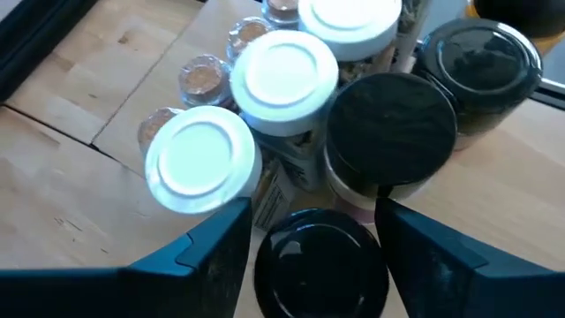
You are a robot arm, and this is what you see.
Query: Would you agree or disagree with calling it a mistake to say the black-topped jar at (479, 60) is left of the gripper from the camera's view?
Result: Agree
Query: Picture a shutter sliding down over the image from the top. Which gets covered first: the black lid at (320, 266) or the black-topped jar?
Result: The black-topped jar
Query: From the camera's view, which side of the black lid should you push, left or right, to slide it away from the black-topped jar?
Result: Right
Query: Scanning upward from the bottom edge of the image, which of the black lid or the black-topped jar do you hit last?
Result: The black-topped jar
